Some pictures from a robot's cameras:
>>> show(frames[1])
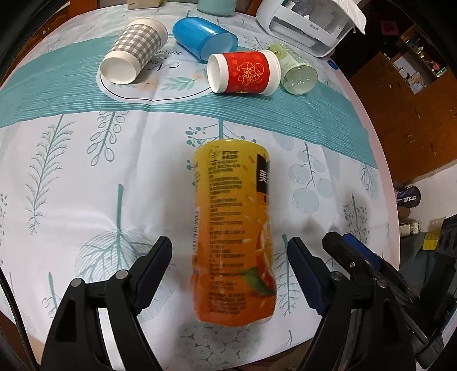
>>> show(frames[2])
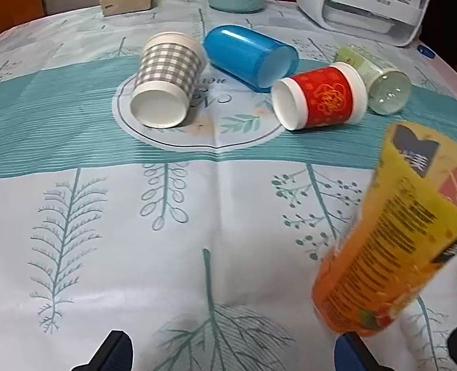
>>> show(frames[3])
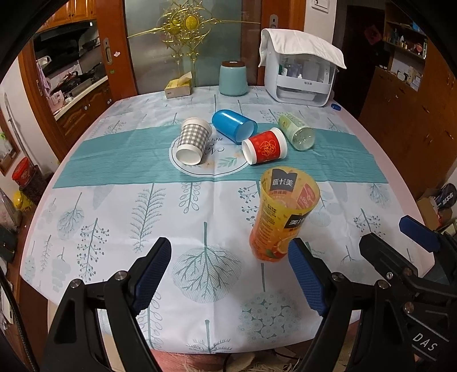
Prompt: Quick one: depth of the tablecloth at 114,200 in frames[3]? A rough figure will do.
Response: The scene depth at the tablecloth at 114,200 in frames[3] is 30 centimeters.

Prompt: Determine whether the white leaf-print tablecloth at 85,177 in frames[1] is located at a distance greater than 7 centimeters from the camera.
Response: yes

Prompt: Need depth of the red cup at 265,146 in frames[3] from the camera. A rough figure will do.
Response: From where the picture was taken, the red cup at 265,146 in frames[3] is about 33 centimeters away.

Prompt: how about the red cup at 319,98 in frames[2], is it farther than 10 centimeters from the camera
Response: yes

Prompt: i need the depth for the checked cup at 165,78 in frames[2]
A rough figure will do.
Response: The distance between the lens and the checked cup at 165,78 in frames[2] is 26 centimeters.

